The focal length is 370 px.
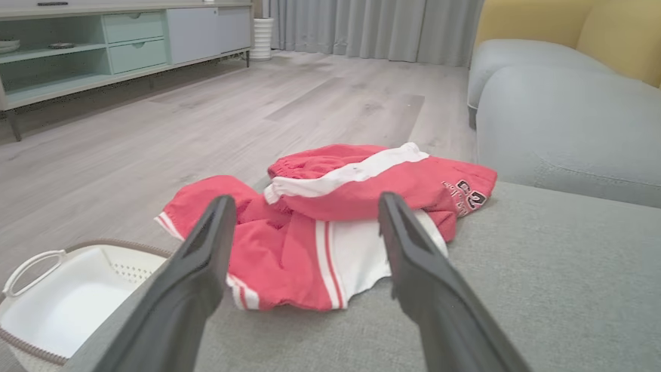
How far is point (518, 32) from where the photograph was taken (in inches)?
102.53

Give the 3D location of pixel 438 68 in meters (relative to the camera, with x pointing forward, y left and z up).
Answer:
(3.510, -1.016, 1.114)

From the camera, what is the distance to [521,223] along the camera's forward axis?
0.398 metres

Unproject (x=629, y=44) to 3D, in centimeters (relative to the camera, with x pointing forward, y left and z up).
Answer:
(168.5, -135.1, 63.8)

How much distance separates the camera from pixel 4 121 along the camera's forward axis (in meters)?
1.622

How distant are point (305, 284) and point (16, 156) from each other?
159.6 centimetres

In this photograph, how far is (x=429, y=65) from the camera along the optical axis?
11.717 ft

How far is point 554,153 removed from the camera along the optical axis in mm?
708

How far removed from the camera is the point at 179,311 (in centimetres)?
6.8

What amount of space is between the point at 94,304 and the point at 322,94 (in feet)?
6.373

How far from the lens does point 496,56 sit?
6.162 feet

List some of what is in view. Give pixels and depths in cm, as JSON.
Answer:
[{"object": "TV cabinet", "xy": [77, 48], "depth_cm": 160.5}]

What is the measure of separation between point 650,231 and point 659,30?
1.586 metres

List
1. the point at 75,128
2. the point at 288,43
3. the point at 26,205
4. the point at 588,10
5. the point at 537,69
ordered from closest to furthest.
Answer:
1. the point at 26,205
2. the point at 537,69
3. the point at 75,128
4. the point at 588,10
5. the point at 288,43

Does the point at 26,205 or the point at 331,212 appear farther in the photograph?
the point at 26,205

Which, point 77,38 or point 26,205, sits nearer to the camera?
point 26,205

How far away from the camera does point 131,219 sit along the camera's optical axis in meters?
1.012

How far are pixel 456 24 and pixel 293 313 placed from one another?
3.837 m
